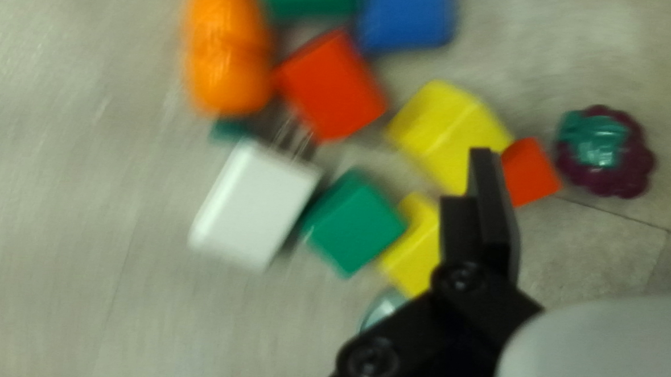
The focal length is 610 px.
Question: Now find how far the point at (x=247, y=30) is from the grape-like toy near (x=606, y=150).
[A] 7.2 inches
[B] 3.8 inches
Answer: A

Question: distance from the point at (x=124, y=297) to the point at (x=7, y=93)?
[A] 8.9 inches
[B] 4.2 inches
Answer: B

Question: What distance is the point at (x=484, y=353) from the camera at?
[A] 8.1 inches
[B] 3.7 inches
[C] 17.7 inches
Answer: B

Question: Depth-wise, which is further back, the point at (x=51, y=223) or the point at (x=427, y=298)?
[A] the point at (x=51, y=223)
[B] the point at (x=427, y=298)
Answer: A

Question: What's the spatial distance between the point at (x=51, y=223) and the point at (x=427, y=96)?
[A] 24.6 inches
[B] 7.2 inches
[C] 13.3 inches
[D] 3.9 inches
Answer: B

